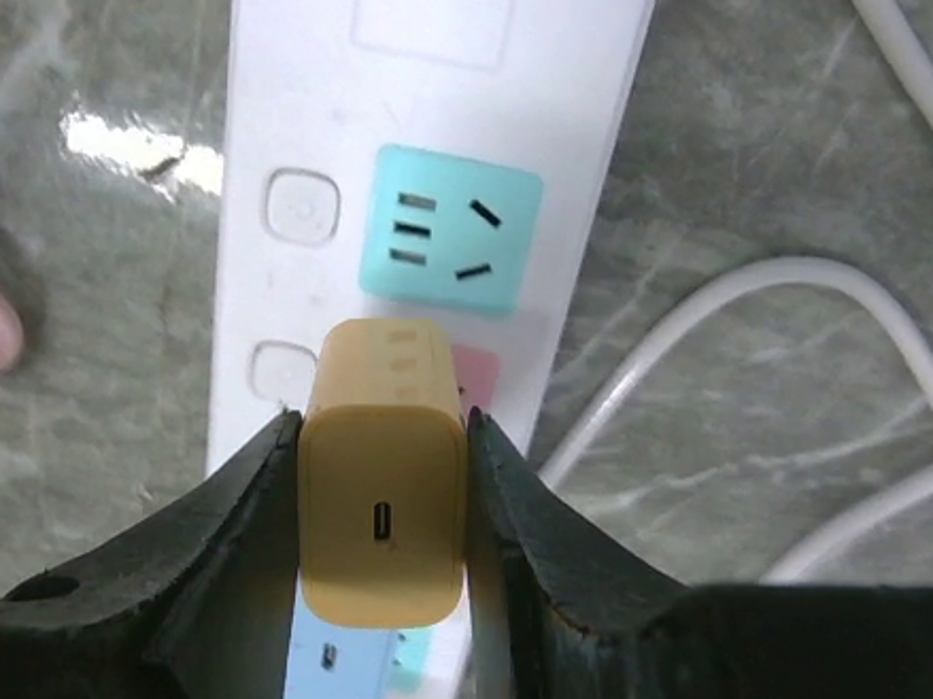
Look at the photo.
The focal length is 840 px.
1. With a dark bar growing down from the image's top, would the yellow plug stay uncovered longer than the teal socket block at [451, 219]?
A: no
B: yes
B
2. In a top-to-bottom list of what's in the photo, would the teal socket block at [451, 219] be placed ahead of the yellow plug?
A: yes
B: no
A
